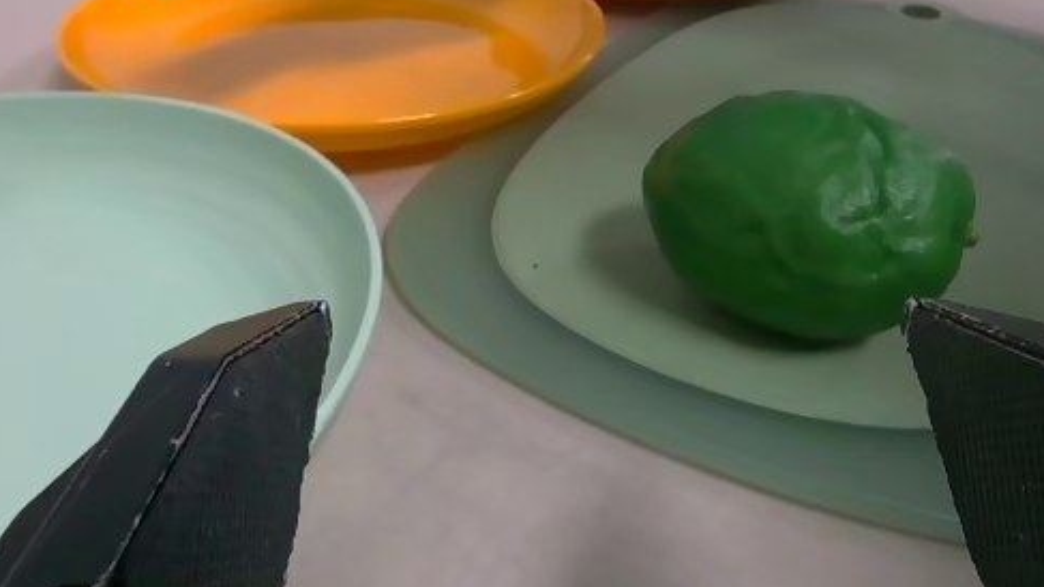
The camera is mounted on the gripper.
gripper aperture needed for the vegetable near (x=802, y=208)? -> 2.5 in
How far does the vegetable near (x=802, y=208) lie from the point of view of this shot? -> 6.5 in
